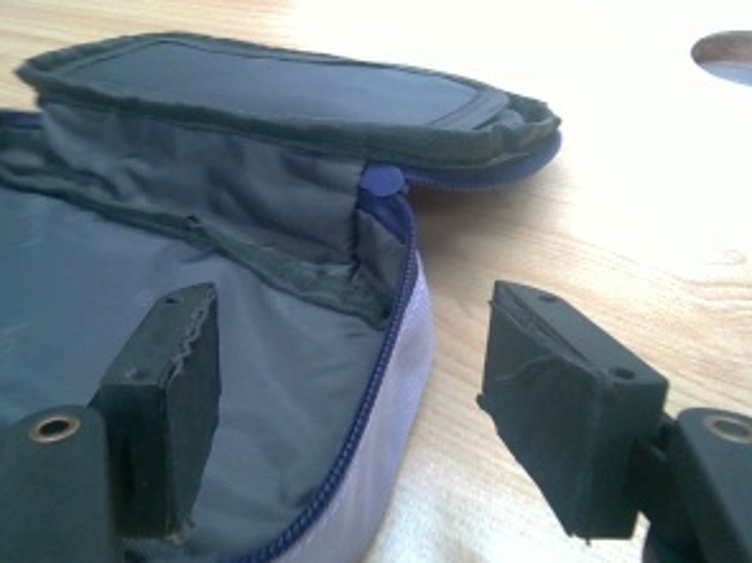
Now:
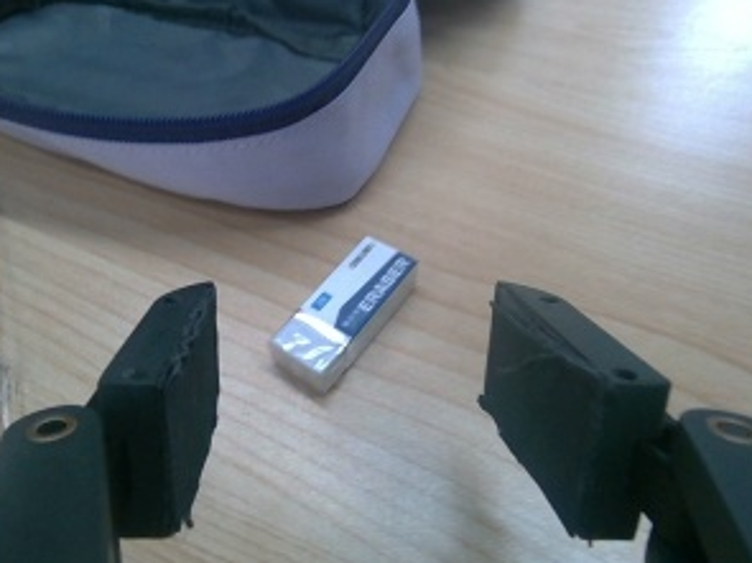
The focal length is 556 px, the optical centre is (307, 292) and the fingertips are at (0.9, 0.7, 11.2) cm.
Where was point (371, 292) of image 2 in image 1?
out of view
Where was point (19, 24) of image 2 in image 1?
out of view
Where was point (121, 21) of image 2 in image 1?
[58, 219]
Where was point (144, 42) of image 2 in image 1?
[83, 255]
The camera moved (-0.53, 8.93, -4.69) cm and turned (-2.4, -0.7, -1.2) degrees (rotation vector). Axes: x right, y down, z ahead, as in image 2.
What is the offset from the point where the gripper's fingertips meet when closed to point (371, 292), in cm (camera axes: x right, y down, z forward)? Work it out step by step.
In image 1: out of view, so can't triangulate
Depth ~ 14.6 cm
Right of the camera = (x - centre x) * depth / focal length = (371 - 307) * 14.6 / 556 = 1.7 cm
Down from the camera = (y - centre y) * depth / focal length = (292 - 292) * 14.6 / 556 = 0.0 cm
Offset = (right, down, depth) - fingertips = (1.7, 0.0, 14.6) - (0.9, 0.7, 11.2) = (0.8, -0.7, 3.4) cm
Would closing now pinch that exact spot? no
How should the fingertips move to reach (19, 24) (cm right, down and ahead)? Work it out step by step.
In image 1: out of view, so can't triangulate
Depth ~ 26.5 cm
Right of the camera ~ -13.9 cm
Down from the camera ~ -12.9 cm
Offset = (right, down, depth) - fingertips = (-13.9, -12.9, 26.5) - (0.9, 0.7, 11.2) = (-14.8, -13.6, 15.3) cm
Would closing now pinch that exact spot? no
